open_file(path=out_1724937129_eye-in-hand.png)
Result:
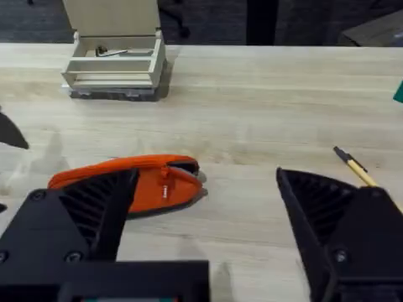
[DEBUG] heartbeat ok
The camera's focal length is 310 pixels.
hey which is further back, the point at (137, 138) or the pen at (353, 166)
the point at (137, 138)

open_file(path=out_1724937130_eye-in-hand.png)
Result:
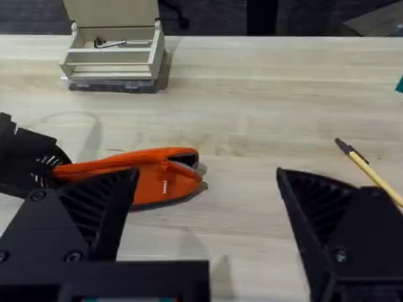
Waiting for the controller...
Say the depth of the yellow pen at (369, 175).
approx. 0.490 meters

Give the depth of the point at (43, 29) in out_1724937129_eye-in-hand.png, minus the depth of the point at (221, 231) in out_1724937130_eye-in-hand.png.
1.846 meters

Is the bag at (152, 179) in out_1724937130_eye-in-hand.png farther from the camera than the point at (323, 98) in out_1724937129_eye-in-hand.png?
nope

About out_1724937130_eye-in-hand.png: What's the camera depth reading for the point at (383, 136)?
approx. 0.530 meters

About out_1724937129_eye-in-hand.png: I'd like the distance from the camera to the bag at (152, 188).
approx. 0.471 meters

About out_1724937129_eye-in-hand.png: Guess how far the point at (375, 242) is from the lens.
approx. 0.112 meters

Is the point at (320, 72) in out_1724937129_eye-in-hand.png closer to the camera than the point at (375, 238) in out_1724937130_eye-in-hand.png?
nope

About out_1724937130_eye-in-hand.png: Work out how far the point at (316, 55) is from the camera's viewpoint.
approx. 0.645 meters

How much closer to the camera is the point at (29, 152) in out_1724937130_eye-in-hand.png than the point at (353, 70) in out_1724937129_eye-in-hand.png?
0.198 meters

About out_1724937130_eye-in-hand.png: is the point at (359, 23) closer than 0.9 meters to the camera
nope

